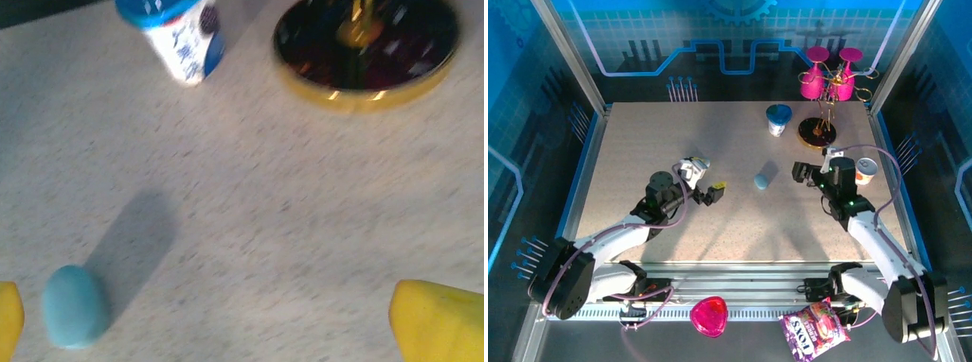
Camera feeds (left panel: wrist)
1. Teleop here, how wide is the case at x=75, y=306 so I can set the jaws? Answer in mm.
Approximately 47 mm
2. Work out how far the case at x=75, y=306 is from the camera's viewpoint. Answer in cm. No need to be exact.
Approximately 26 cm
